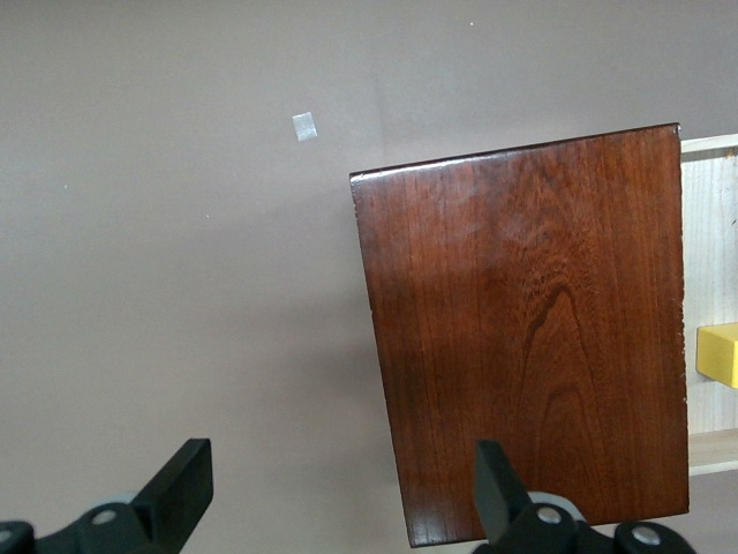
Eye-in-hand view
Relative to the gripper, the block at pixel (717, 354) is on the right.
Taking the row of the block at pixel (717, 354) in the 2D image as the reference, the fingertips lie below it.
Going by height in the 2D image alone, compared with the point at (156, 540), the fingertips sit higher.
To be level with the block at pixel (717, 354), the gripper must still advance 28 centimetres.
